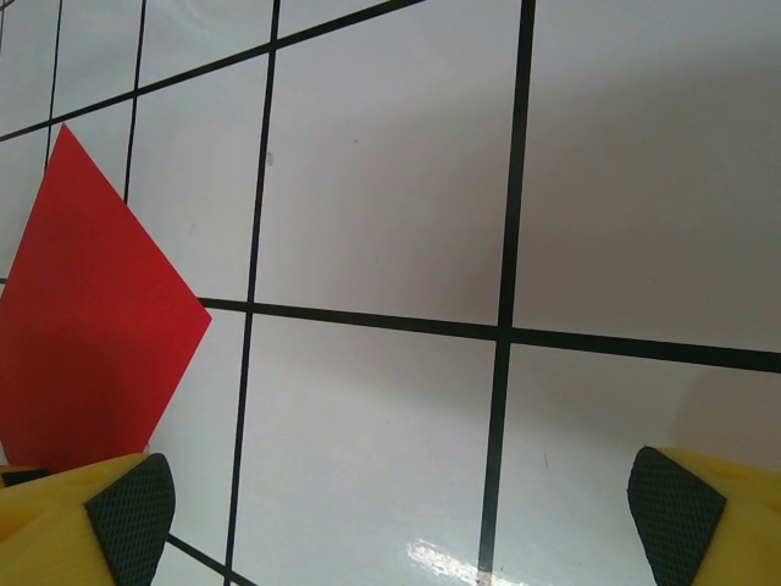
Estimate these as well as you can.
remaining stroke from the jaw tips to the red paper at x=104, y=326: 142 millimetres
